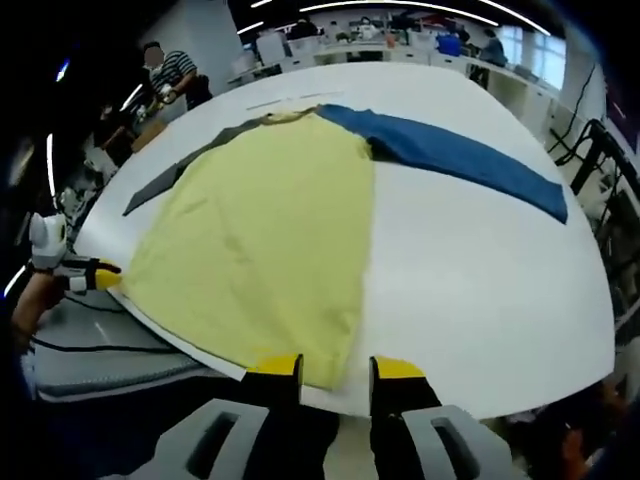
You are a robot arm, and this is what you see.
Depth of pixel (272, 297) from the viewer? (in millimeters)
168
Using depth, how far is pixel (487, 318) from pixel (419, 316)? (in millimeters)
58
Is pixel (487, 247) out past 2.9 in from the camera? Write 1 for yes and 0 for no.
1
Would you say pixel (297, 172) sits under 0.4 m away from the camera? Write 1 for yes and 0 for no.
1
